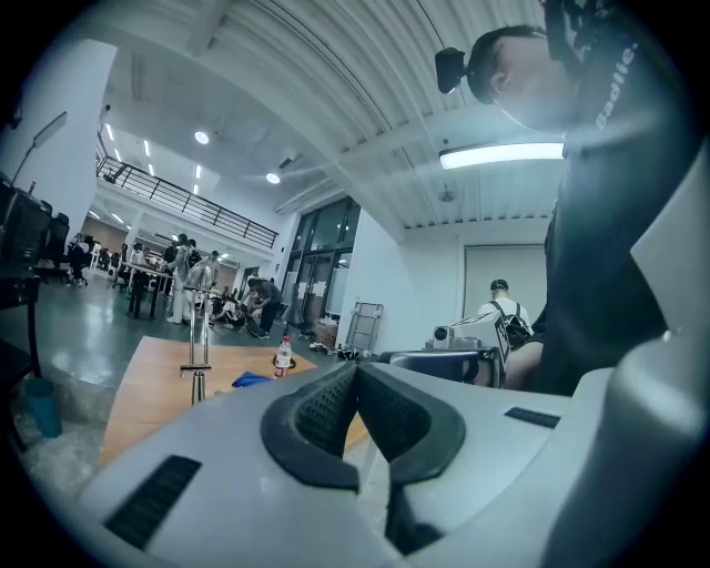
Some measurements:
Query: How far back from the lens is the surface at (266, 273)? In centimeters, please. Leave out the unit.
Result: 616.8
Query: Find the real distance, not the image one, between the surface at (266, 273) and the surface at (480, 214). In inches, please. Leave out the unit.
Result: 268.7
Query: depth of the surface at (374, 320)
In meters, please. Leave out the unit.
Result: 3.131
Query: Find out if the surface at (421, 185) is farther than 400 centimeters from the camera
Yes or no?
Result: No.
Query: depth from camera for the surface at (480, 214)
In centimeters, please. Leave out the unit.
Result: 218.9
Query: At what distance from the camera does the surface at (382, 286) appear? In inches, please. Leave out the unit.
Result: 129.5
